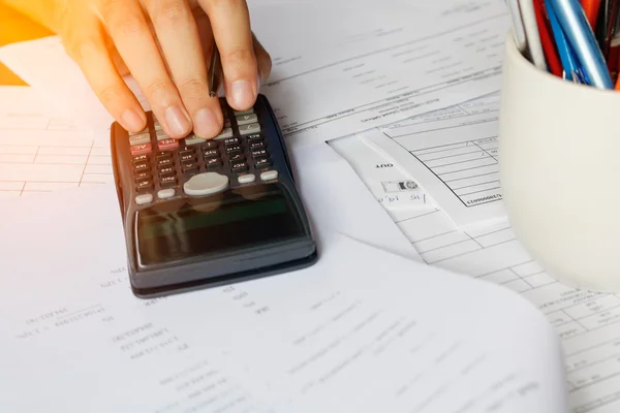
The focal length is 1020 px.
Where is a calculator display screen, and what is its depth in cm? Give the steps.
Pixel: (217, 223)
Edge pixels: (138, 237), (293, 211)
Span in pixels = √((293 - 138)² + (237 - 211)²) = 157 px
True span ≈ 6.9 cm
Distance from the camera = focal length · true span / span in pixels = 1020 · 6.9 / 157 = 44.8 cm
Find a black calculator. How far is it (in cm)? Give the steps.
Pixel: (210, 204)
Edge pixels: (121, 207), (301, 202)
Span in pixels = √((301 - 121)² + (207 - 202)²) = 180 px
True span ≈ 8.0 cm
Distance from the camera = focal length · true span / span in pixels = 1020 · 8.0 / 180 = 45.3 cm
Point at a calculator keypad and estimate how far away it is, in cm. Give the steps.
Pixel: (200, 159)
Edge pixels: (133, 171), (268, 148)
Span in pixels = √((268 - 133)² + (171 - 148)²) = 137 px
True span ≈ 6.4 cm
Distance from the camera = focal length · true span / span in pixels = 1020 · 6.4 / 137 = 47.6 cm
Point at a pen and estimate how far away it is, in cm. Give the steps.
Pixel: (214, 70)
Edge pixels: (213, 96), (214, 38)
Span in pixels = √((214 - 213)² + (96 - 38)²) = 58 px
True span ≈ 2.9 cm
Distance from the camera = focal length · true span / span in pixels = 1020 · 2.9 / 58 = 51.0 cm
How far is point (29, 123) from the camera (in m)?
0.564
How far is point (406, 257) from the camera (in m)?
0.441
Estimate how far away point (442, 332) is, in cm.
40.1
